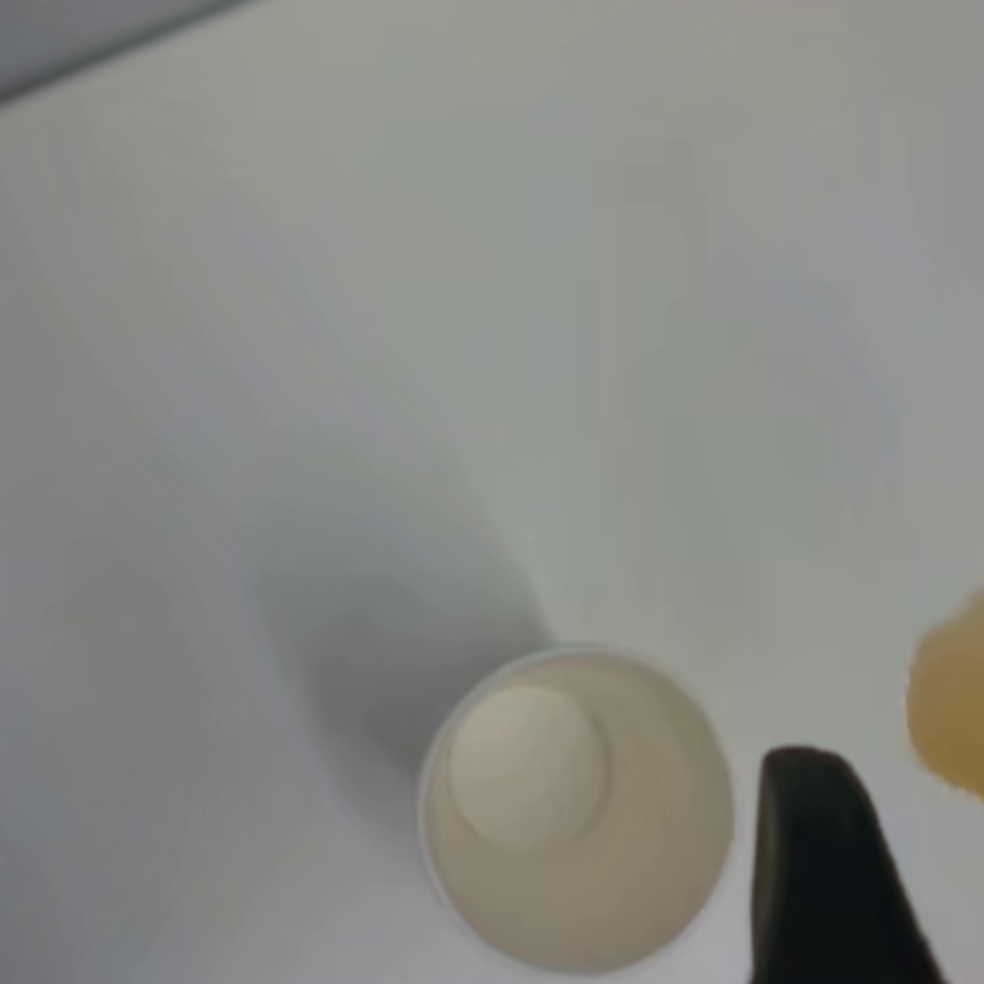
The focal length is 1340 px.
Q: Tell me how wide the cup at <576, 792> is. In cm, please. Tell me briefly.
A: 10.5 cm or so.
Q: How far away does the cup at <576, 792> sit from the point where this was shot, in cm? Tell me briefly.
A: 47.4 cm, roughly.
